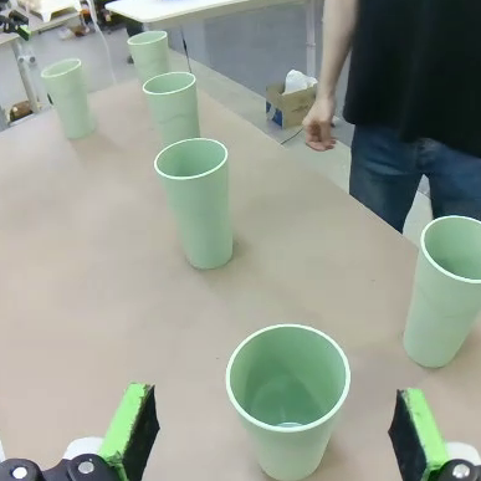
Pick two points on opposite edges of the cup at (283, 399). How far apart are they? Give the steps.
Real size ≈ 8.3 cm
Edges: (225, 376), (335, 420)
Size in pixels = √((335 - 225)² + (420 - 376)²) = 118 px
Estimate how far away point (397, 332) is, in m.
0.506
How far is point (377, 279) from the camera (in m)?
0.566
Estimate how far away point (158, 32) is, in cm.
91.9
